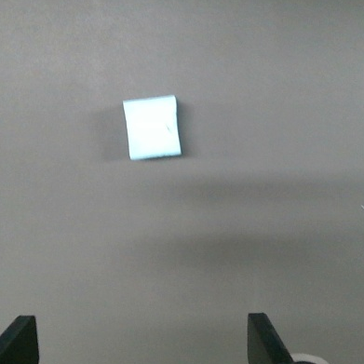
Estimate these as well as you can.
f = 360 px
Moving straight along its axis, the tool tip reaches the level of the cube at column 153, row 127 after 10 in.
